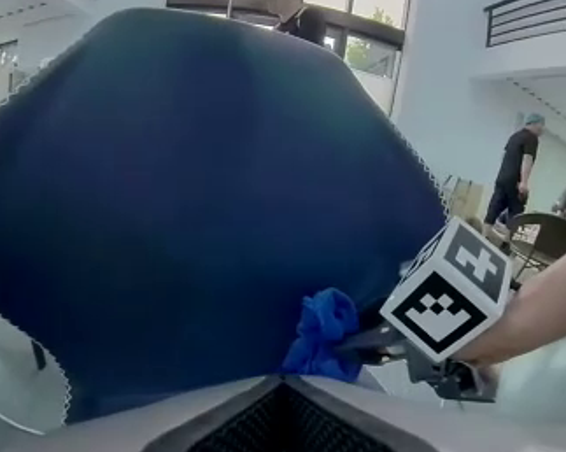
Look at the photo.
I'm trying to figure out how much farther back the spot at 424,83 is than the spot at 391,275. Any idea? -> 3232 mm
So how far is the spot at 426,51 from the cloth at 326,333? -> 4687 mm
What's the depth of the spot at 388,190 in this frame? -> 283 mm
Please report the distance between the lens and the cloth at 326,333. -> 265 mm
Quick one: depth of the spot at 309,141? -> 258 mm
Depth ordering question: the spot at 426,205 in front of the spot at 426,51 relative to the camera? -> Yep
